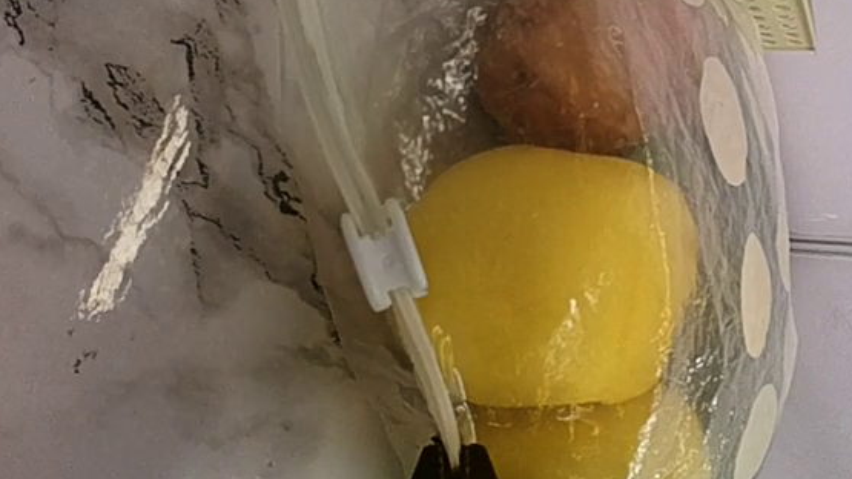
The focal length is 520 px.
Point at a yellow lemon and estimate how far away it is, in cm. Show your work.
Location: (558, 255)
Opposite edges: (553, 151), (553, 404)
Span in the image = 404 − 151 = 253 px
Physical span ≈ 4.4 cm
Distance = focal length × physical span ÷ span in the image = 520 × 4.4 ÷ 253 = 9.0 cm
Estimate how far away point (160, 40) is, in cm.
8.0
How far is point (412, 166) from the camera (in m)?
0.094
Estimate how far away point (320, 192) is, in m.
0.106
